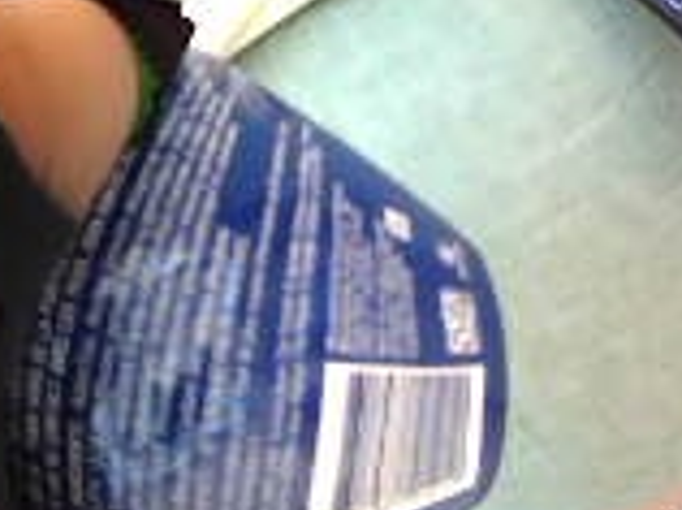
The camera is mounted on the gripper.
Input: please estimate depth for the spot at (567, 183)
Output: 118 millimeters
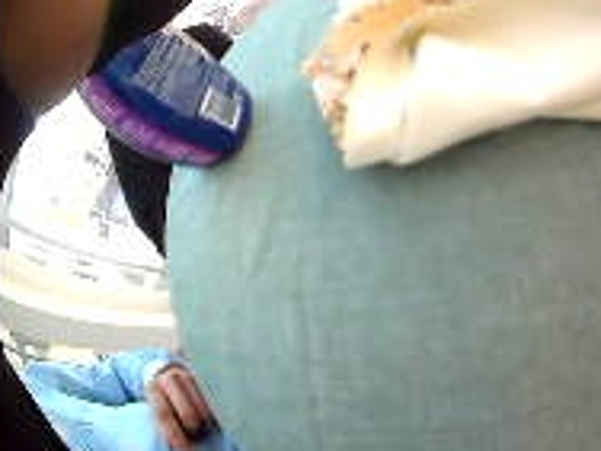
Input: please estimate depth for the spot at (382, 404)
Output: 139 millimeters
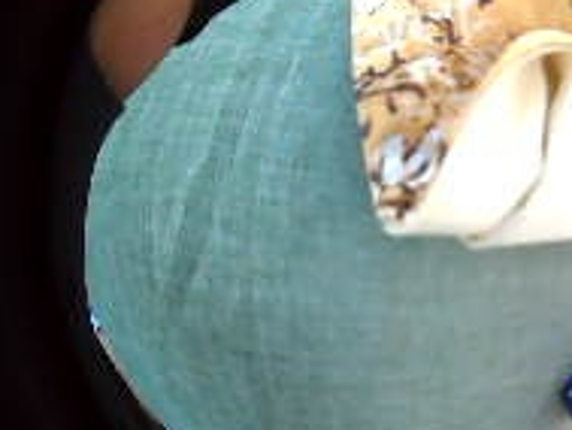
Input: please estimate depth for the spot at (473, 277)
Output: 89 millimeters
